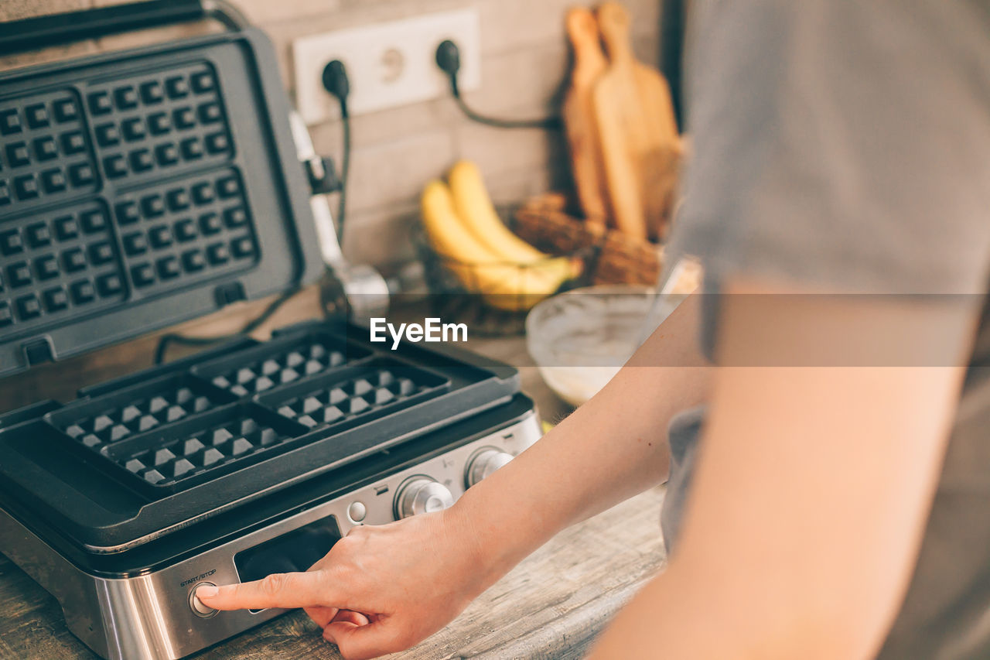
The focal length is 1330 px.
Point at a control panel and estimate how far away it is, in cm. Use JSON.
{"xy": [360, 509], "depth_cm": 87.1}
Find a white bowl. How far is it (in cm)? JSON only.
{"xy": [591, 335], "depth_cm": 117.7}
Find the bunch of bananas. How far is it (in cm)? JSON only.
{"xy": [486, 244], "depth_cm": 125.8}
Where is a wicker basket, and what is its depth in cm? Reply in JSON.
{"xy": [586, 236], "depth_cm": 127.1}
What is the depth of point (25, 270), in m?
0.973
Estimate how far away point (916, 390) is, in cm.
60.4
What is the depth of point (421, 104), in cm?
126.7
